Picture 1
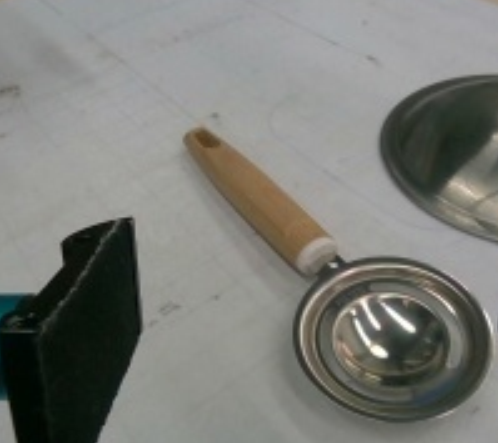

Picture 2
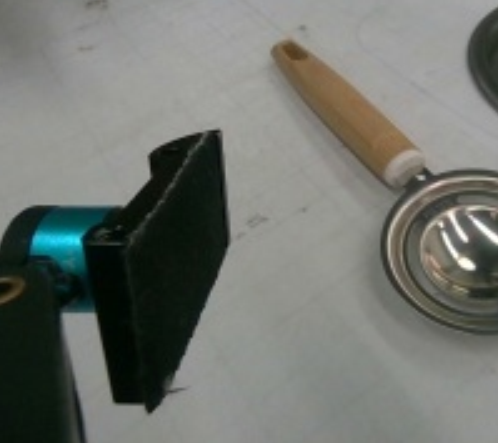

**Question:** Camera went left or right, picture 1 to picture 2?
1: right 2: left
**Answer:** 2: left

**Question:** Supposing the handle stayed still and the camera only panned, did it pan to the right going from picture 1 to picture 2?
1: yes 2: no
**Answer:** 2: no

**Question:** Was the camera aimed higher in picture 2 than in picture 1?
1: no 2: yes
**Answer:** 1: no

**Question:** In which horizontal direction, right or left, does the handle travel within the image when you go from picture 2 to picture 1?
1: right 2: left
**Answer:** 2: left

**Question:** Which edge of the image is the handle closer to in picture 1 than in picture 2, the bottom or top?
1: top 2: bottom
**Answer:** 2: bottom

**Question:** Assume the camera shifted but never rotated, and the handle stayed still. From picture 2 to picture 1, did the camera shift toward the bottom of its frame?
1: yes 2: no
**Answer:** 2: no

